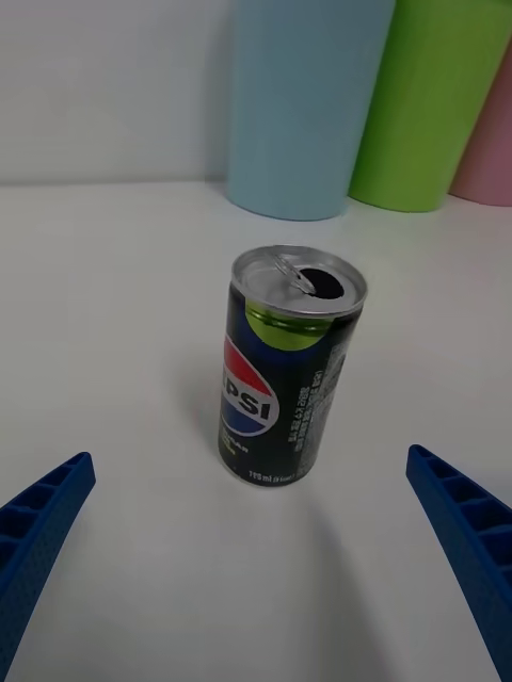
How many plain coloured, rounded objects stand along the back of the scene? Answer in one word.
Three
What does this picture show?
An opened, dark Pepsi can stands on a white surface between two blue gripper fingers, with plain coloured rounded objects behind it.
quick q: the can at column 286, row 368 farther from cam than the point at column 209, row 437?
no
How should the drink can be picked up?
Grip it gently around its sides and keep it upright, since it is open and may still hold liquid.
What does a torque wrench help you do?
It helps you tighten a bolt or nut to a set torque.
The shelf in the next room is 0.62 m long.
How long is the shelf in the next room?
The shelf in the next room is 0.62 m long.
